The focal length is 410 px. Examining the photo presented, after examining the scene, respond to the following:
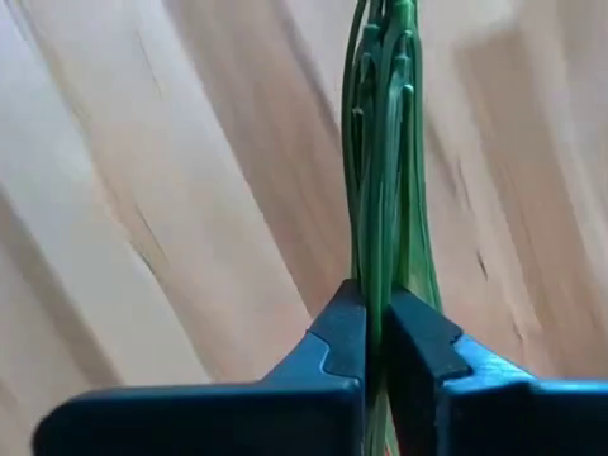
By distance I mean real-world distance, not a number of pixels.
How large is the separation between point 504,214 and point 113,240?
17.2 cm

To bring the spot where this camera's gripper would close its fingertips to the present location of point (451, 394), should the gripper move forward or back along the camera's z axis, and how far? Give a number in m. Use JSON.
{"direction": "back", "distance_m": 0.053}

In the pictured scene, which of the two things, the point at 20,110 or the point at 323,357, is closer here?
the point at 323,357

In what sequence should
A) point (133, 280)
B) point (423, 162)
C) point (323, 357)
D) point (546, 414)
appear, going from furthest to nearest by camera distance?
point (133, 280), point (423, 162), point (323, 357), point (546, 414)

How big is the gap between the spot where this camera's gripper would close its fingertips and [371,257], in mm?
17

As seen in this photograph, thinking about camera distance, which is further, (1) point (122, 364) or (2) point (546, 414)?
(1) point (122, 364)

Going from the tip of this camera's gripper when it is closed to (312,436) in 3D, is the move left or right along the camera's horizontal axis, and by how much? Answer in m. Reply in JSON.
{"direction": "left", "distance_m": 0.020}

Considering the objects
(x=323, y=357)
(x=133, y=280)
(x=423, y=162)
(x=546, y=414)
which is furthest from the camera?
(x=133, y=280)

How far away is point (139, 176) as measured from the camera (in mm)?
176

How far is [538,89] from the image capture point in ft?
0.560

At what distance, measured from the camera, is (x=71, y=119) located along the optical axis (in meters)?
0.172

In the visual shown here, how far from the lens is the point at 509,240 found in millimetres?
182

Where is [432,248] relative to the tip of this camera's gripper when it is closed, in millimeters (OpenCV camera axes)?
(38, -9, 75)

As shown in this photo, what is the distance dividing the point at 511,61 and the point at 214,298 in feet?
0.540

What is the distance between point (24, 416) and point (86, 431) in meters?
0.199

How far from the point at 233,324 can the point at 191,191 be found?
0.061 m

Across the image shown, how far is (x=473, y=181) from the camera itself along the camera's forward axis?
17.7cm

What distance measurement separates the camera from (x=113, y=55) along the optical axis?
168mm

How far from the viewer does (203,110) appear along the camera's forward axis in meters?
0.172

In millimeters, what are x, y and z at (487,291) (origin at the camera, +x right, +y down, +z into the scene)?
(86, 30, 186)

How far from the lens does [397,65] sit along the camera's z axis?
0.313ft

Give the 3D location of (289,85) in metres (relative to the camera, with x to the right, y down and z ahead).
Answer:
(-0.006, -0.058, 0.170)

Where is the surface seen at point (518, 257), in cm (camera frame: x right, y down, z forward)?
(10.1, 1.4, 18.4)

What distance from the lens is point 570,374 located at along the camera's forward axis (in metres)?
0.194

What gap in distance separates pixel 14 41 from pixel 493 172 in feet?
0.657

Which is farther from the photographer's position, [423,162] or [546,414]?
[423,162]

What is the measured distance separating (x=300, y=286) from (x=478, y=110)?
4.31 inches
